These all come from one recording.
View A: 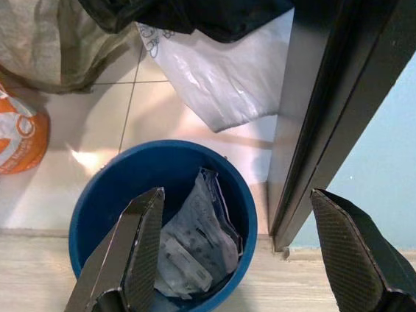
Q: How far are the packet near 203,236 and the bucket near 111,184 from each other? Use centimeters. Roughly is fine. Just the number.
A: 23
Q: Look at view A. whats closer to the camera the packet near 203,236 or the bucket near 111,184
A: bucket
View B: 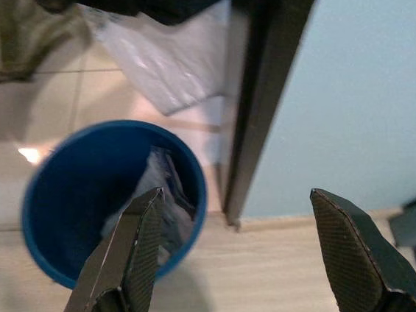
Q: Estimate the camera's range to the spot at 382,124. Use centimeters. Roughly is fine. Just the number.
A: 36
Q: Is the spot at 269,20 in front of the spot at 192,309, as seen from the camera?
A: yes
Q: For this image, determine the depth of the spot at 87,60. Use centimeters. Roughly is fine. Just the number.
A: 102
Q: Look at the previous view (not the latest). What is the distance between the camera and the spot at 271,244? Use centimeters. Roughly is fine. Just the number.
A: 71
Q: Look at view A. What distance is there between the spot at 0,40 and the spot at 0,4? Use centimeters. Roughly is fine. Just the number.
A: 9
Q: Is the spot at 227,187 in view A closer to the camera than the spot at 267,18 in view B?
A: no
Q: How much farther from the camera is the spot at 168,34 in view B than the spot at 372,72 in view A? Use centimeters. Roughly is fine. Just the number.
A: 39
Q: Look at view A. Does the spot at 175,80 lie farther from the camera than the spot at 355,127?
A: yes
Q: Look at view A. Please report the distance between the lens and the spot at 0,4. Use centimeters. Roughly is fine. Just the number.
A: 72
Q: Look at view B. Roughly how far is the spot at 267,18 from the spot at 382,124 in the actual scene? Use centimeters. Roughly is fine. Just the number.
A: 22
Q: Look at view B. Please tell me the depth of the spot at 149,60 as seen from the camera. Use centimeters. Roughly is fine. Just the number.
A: 65
